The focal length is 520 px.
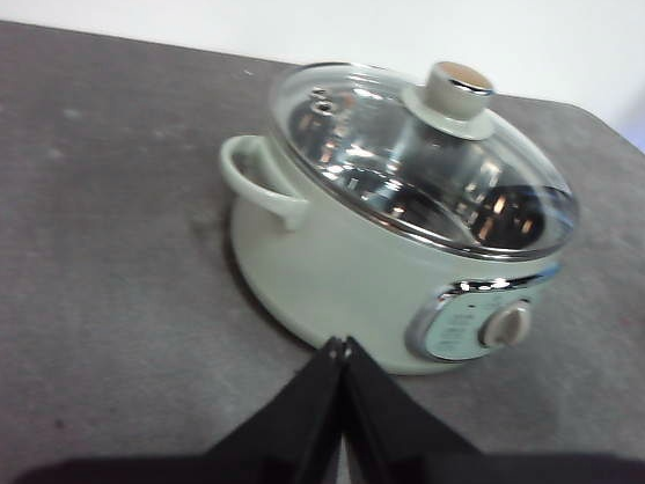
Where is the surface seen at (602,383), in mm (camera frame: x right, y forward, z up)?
(248, 458, -126)

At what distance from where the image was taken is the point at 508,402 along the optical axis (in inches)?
16.07

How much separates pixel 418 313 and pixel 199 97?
417mm

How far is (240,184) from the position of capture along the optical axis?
30.6cm

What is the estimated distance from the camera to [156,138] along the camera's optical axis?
1.734 ft

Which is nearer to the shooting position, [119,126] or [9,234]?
[9,234]

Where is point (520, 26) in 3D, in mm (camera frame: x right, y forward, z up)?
(331, 878, 362)

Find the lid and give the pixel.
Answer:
(420, 161)

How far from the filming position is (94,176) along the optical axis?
457 mm

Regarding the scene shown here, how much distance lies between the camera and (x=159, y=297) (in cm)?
38.1

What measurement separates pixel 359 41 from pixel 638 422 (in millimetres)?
617

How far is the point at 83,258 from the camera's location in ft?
1.267

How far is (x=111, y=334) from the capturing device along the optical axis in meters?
0.346

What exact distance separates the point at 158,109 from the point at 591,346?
19.62 inches

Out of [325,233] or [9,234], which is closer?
[325,233]

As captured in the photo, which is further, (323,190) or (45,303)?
(45,303)

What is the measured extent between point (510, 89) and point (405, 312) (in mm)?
784

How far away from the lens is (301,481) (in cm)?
7.9
